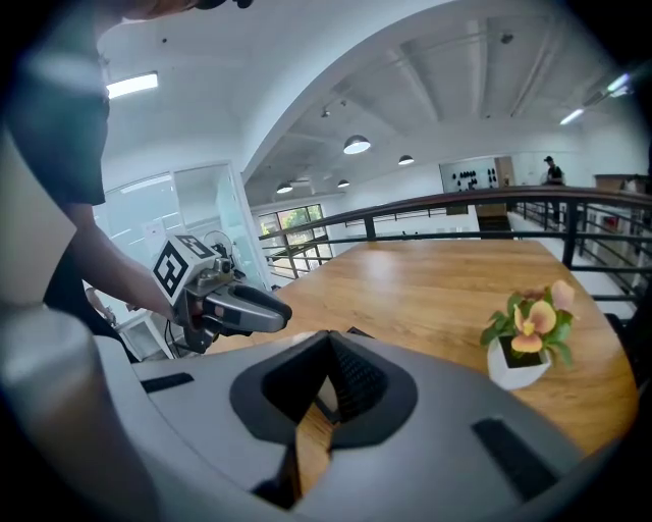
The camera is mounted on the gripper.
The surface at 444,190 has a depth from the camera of 4.65 meters.
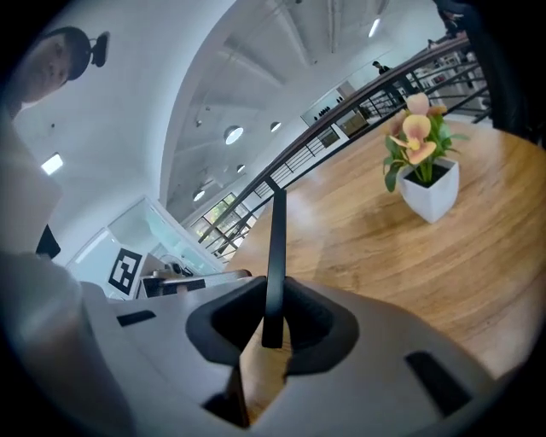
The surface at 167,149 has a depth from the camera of 1.28 meters.
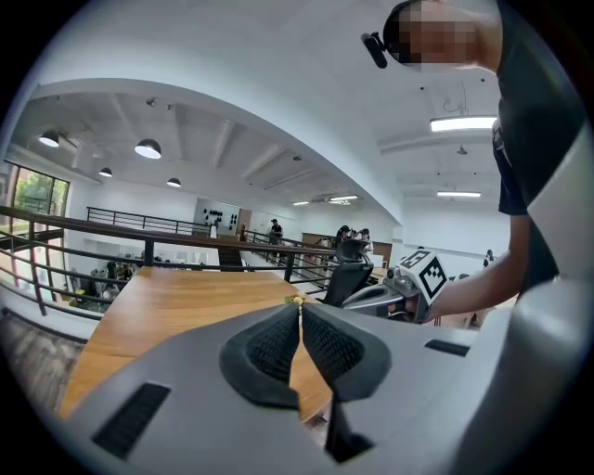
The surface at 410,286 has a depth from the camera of 0.19 meters.
